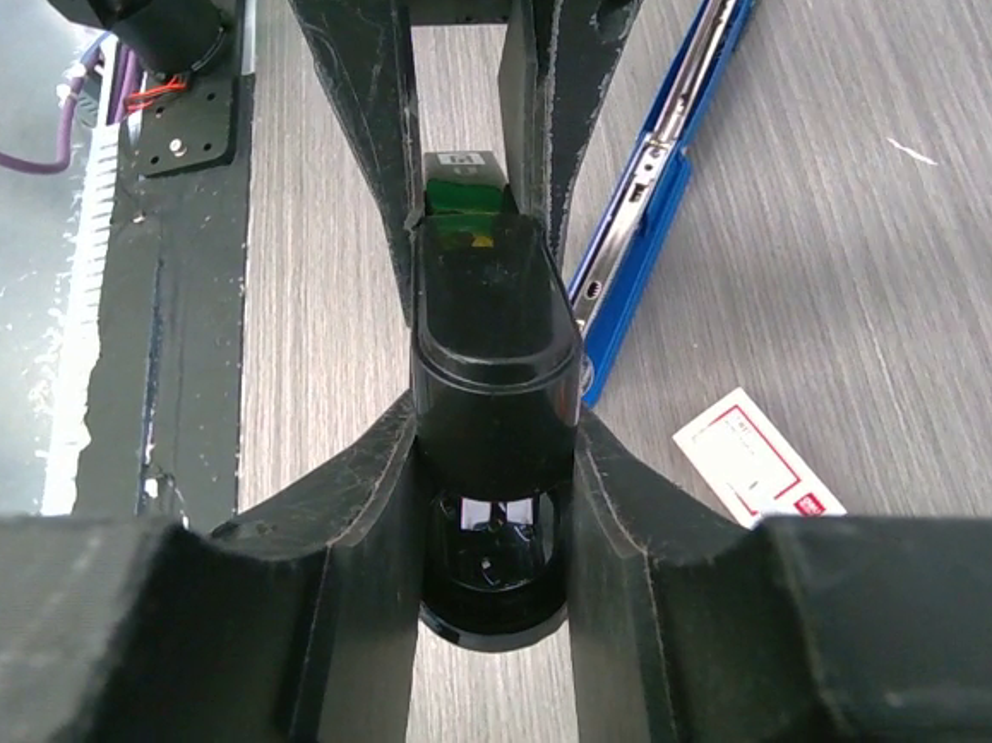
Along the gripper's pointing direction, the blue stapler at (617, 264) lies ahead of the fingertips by 0.148 m.
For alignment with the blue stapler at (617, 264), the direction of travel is right.
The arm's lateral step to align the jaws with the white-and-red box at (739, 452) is 0.105 m to the right.
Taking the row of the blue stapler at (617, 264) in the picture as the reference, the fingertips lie below it.
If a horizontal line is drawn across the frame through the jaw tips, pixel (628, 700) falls below it.
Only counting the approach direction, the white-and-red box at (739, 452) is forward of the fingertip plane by 0.068 m.
